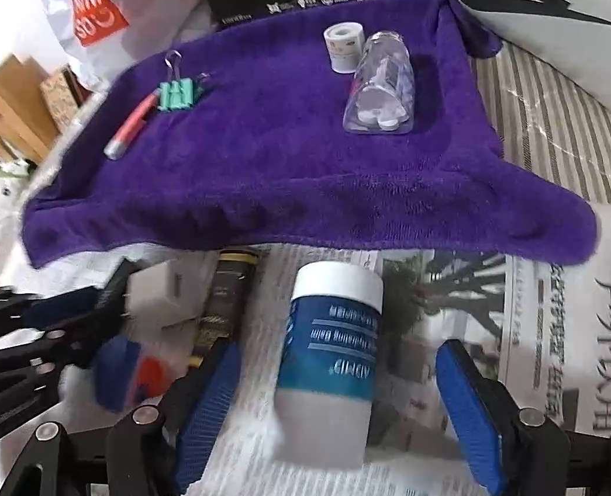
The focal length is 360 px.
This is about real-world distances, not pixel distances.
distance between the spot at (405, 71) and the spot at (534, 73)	108 millimeters
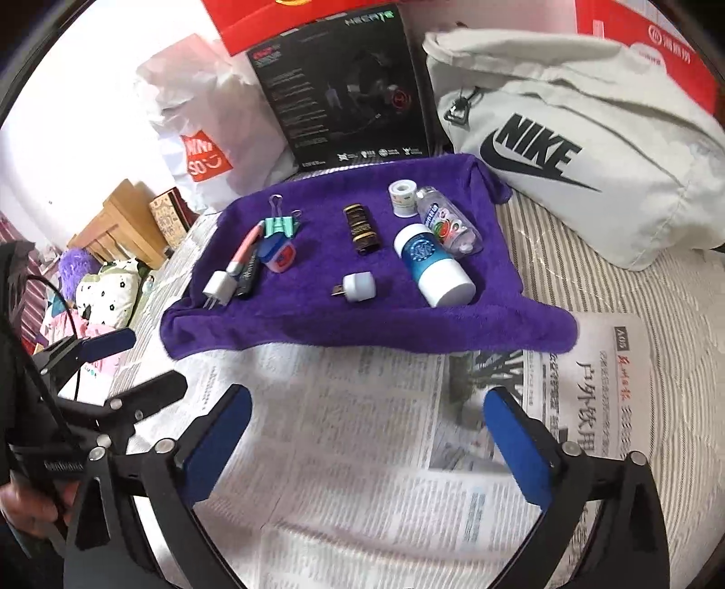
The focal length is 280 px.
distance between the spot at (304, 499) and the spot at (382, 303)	168 millimeters
